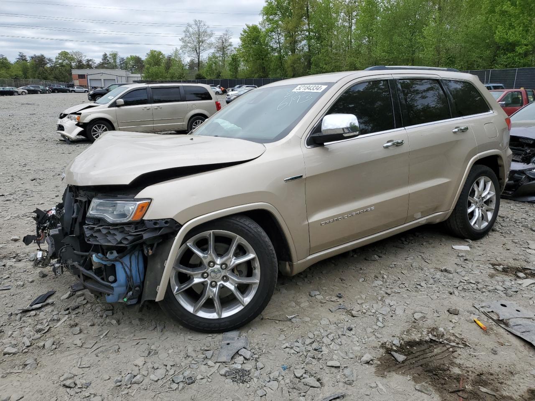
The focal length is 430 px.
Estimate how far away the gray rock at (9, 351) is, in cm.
291.4
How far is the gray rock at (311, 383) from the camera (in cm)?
261.3
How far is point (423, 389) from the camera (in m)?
2.55
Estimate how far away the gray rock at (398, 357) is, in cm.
285.0
